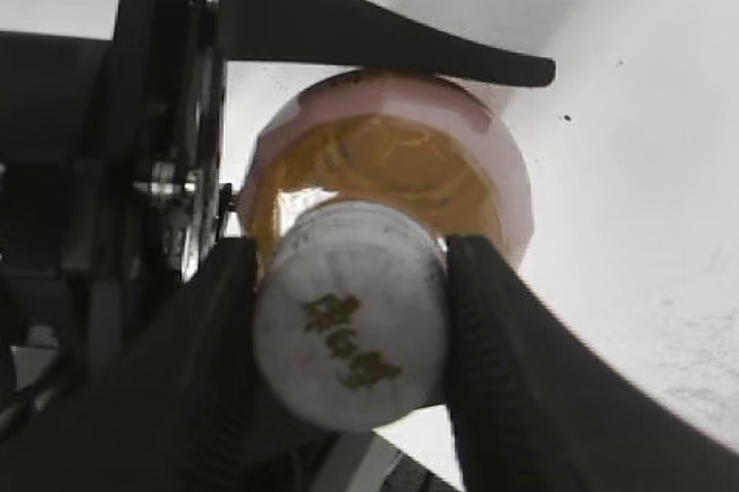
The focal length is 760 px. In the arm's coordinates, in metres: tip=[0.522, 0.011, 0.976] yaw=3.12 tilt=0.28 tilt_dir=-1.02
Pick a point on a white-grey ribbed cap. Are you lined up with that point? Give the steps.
White-grey ribbed cap: at (351, 328)
Where the gripper would land: (355, 295)
Offset right in the picture ≈ 0.002 m
Offset up in the picture ≈ 0.002 m
Picture right, in the arm's axes = (cos(yaw), sin(yaw)) = (cos(3.12), sin(3.12)) = (-1.000, 0.022)
Picture up, in the arm's axes = (-sin(yaw), cos(yaw)) = (-0.022, -1.000)
Move = offset right × picture right + offset up × picture up = 0.002 × (-1.000, 0.022) + 0.002 × (-0.022, -1.000) = (-0.002, -0.002) m
New position = tip + move = (0.522, 0.011) + (-0.002, -0.002) = (0.520, 0.009) m
Distance to move = √((-0.002)² + (-0.002)²) = 0.003 m
Lined up (within 0.02 m)? 0.003 < 0.02, so yes
